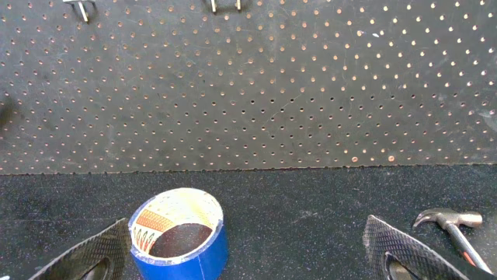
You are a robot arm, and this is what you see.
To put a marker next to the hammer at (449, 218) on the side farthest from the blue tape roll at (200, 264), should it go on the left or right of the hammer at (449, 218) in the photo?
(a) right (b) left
(a)
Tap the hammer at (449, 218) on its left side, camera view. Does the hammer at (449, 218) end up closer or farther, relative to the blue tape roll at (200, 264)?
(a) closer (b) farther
(b)
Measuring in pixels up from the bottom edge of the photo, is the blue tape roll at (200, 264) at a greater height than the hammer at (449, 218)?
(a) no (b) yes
(a)
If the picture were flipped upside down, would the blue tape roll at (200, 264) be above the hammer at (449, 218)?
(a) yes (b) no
(a)
